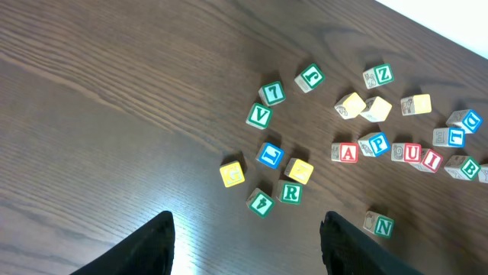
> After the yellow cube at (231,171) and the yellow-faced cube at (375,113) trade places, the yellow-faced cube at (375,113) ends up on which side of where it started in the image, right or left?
Left
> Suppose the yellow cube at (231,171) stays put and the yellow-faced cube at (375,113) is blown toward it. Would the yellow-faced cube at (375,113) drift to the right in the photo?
No
